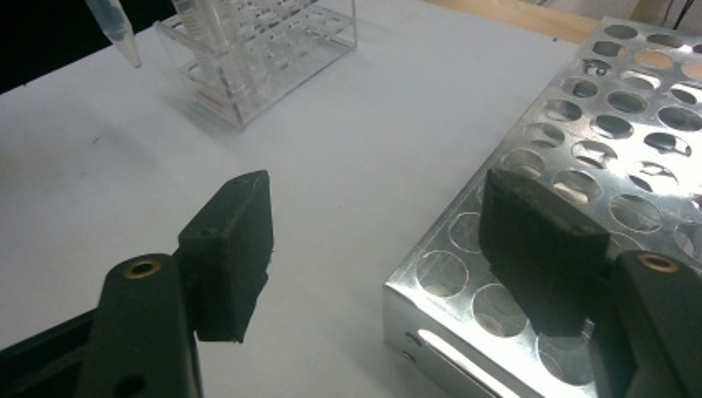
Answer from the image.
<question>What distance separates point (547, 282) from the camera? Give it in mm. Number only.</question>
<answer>74</answer>
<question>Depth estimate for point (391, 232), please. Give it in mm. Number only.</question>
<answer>234</answer>
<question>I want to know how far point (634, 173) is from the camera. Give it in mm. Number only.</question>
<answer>157</answer>
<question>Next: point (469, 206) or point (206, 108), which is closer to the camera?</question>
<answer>point (469, 206)</answer>
